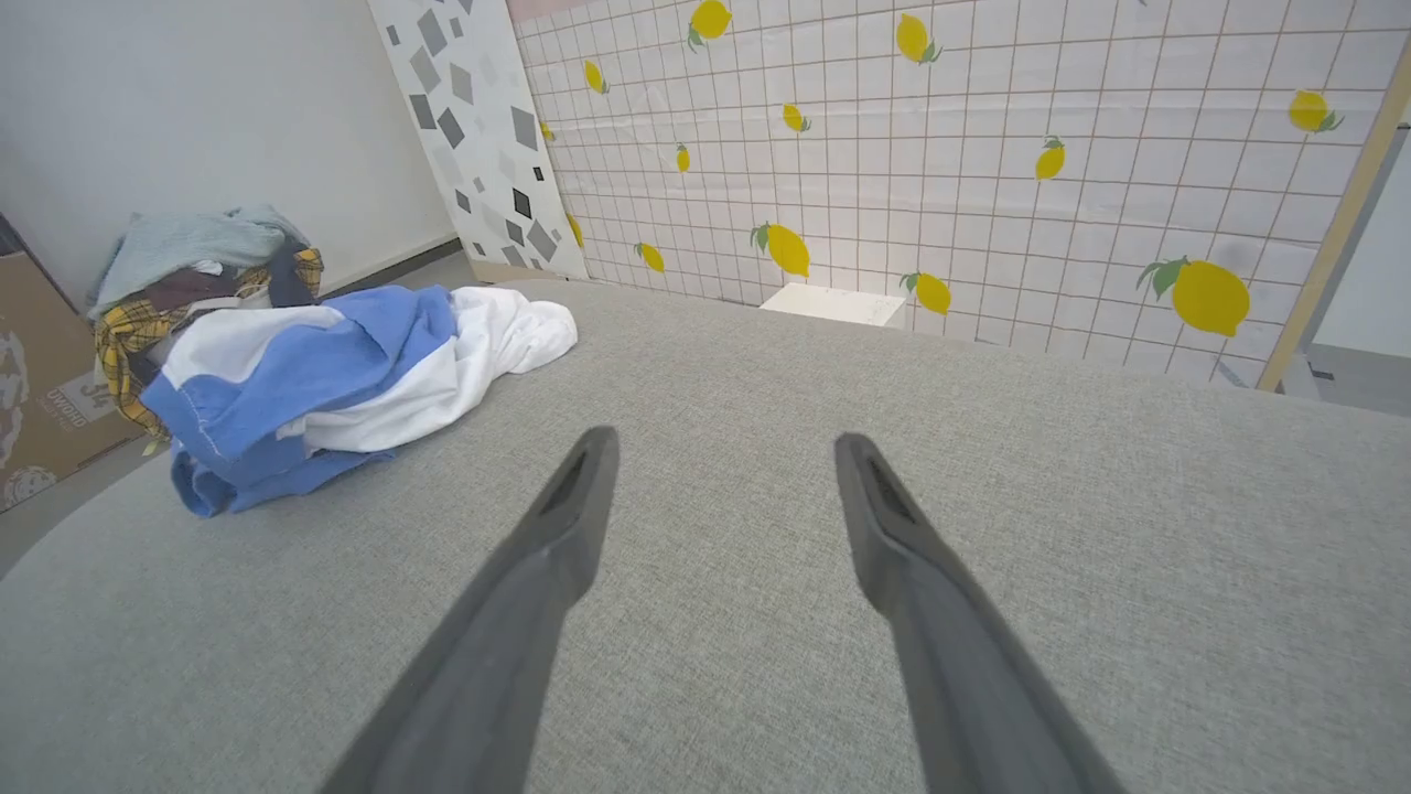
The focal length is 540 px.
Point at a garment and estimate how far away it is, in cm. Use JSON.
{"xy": [295, 389], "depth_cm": 27.4}
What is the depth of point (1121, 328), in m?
0.719
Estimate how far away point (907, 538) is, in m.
0.081
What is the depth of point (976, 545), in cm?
21.3
